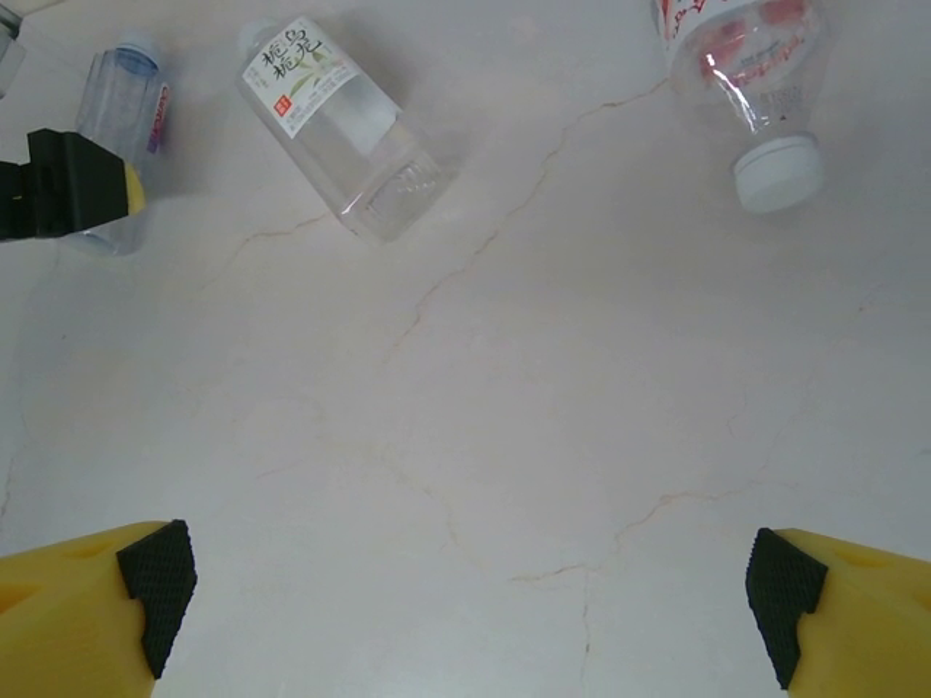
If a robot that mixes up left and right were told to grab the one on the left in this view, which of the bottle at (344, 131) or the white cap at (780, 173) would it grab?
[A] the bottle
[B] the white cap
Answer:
B
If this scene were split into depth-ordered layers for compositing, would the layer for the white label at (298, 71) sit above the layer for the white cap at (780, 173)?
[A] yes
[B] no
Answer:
B
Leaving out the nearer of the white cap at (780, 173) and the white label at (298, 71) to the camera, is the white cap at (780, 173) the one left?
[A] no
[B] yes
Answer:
A
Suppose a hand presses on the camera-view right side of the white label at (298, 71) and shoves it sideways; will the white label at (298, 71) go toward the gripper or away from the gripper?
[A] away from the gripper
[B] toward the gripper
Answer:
A
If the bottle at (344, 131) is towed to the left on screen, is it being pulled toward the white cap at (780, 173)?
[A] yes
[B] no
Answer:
B
